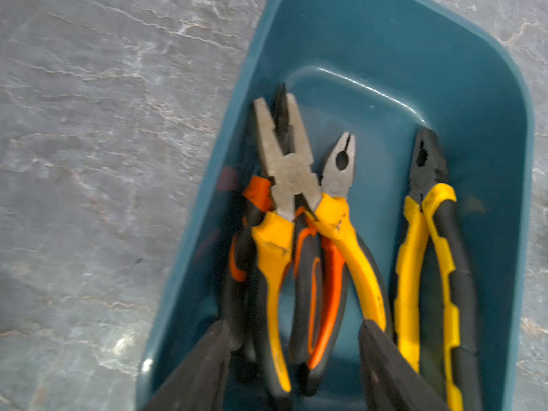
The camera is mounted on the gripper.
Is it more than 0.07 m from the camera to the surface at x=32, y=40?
yes
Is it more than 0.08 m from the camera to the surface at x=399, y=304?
yes
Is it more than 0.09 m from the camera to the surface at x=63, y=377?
yes
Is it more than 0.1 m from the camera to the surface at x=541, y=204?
yes
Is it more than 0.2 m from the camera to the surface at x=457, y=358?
no
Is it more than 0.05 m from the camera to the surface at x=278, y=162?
yes
